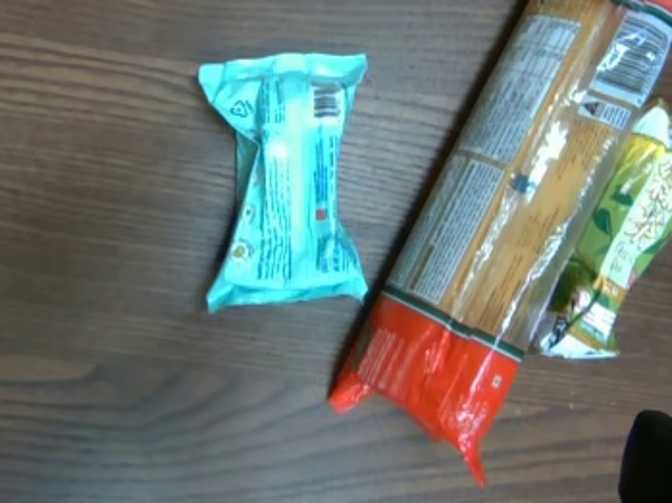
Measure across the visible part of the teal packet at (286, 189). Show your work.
Actual size ≈ 12.4 cm
Edges: (282, 54), (291, 301)
Size in the image = √((291 − 282)² + (301 − 54)²) = 247 px
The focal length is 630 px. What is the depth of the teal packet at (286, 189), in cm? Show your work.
Depth = focal length × actual size ÷ size in the image = 630 × 12.4 ÷ 247 = 31.6 cm
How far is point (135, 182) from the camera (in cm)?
32.6
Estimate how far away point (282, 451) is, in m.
0.34
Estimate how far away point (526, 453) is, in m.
0.35
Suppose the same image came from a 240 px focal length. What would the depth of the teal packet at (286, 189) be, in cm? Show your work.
Depth = focal length × actual size ÷ size in the image = 240 × 12.4 ÷ 247 = 12.0 cm
